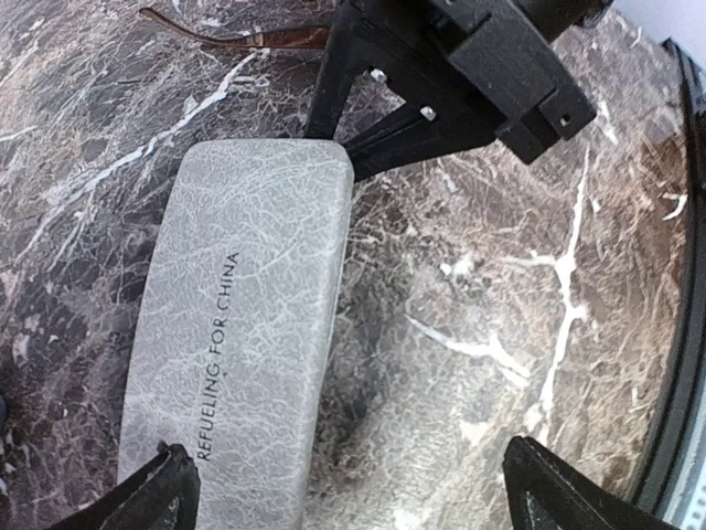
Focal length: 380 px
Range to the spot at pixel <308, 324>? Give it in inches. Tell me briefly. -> It's 4.3 inches away.
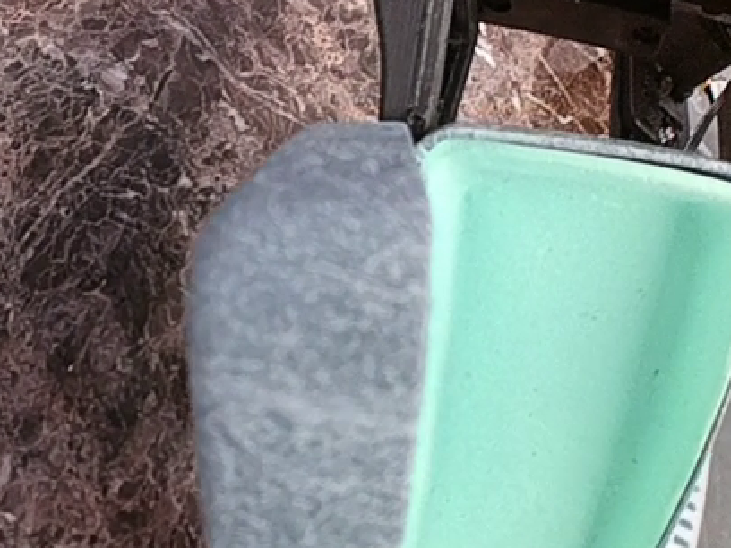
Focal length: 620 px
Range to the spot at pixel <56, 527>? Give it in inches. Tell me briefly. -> It's 6.2 inches away.
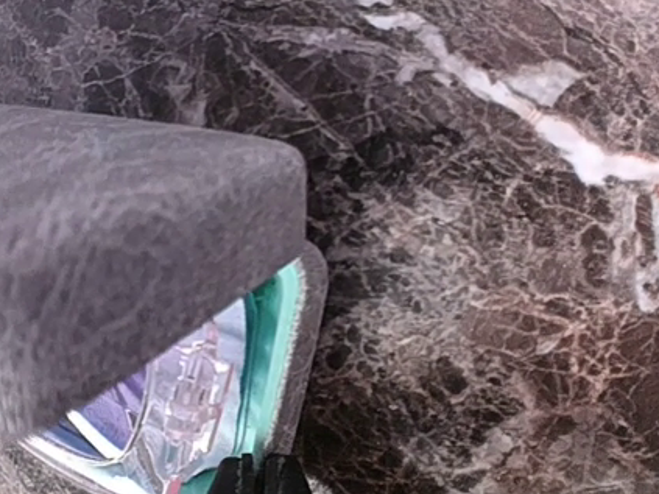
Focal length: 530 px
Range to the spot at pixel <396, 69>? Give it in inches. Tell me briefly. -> It's 4.0 inches away.
